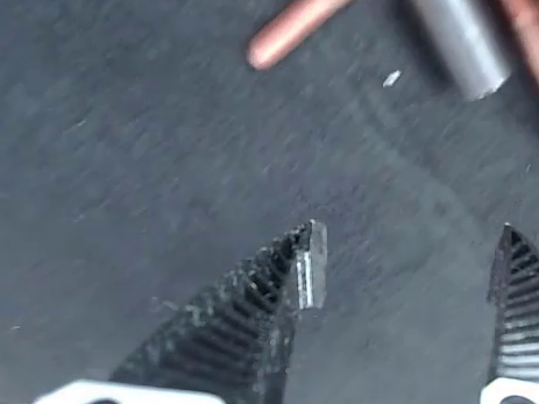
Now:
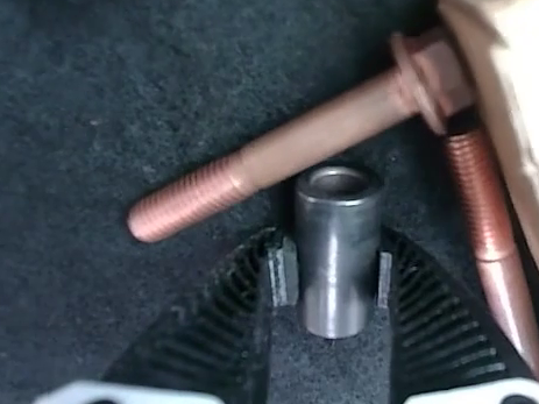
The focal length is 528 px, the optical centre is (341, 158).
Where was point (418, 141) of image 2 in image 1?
out of view
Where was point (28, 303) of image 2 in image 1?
[183, 130]
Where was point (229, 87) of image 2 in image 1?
out of view
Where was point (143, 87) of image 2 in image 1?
out of view
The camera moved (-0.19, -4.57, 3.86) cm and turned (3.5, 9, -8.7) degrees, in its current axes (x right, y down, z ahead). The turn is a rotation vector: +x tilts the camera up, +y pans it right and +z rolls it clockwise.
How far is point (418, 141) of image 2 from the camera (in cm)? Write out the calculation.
Same point in image 1: out of view, so can't triangulate
Estimated depth ≈ 12.5 cm
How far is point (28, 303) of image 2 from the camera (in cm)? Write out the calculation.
Same point in image 1: (183, 130)
Lens distortion: small
Without the rotation = (183, 130) rotated by (-3.5, -9, 8.7) degrees = (92, 130)
Parallax in y = 130 - 303 = -173 px
Pixels from centre = 130 - 158 = -28 px
Depth = (focal length × move down - pixels from centre × move ahead) / parallax = (528 × (-4.57) - (-28) × 3.86) / (-173) = (-2412.96 - (-108.08)) / (-173) = -2304.88 / (-173) = 13.3 cm
